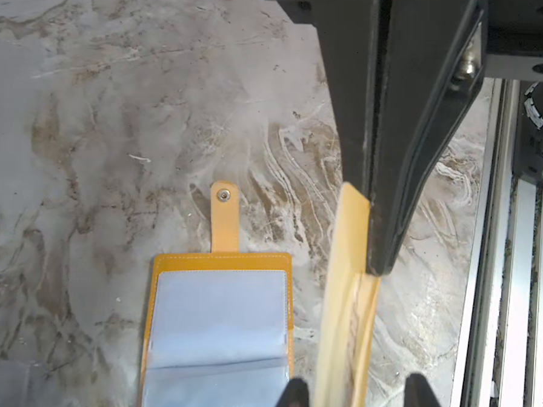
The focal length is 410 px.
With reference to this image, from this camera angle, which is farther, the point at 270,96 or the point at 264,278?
the point at 270,96

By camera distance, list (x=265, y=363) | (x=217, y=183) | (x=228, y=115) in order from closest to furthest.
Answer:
1. (x=265, y=363)
2. (x=217, y=183)
3. (x=228, y=115)

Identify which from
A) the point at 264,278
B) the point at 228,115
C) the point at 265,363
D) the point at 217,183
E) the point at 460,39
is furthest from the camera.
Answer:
the point at 228,115

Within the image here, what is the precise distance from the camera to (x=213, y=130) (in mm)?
393

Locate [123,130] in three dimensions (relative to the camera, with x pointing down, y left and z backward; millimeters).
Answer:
(-61, 123, -387)

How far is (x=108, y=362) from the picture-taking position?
31.9cm

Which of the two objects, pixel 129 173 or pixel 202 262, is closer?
pixel 202 262

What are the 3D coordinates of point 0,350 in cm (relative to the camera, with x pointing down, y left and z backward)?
(8.8, 17.1, -31.9)

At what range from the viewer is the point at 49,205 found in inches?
14.10

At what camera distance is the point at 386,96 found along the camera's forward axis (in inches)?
4.07

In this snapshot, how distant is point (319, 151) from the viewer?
0.39 m

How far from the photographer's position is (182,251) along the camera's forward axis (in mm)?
350

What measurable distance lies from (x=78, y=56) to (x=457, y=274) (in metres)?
0.40

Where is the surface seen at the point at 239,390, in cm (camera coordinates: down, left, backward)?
(11.9, 1.8, -30.3)

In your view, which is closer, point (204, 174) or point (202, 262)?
point (202, 262)

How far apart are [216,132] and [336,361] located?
0.32 m

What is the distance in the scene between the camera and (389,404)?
0.32 meters

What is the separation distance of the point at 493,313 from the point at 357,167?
31.4 centimetres

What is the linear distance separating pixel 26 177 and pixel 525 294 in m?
0.44

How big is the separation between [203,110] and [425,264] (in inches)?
9.67

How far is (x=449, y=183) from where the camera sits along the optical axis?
0.39 meters

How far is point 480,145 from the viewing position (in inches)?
16.28

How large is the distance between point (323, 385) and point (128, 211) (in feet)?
0.96
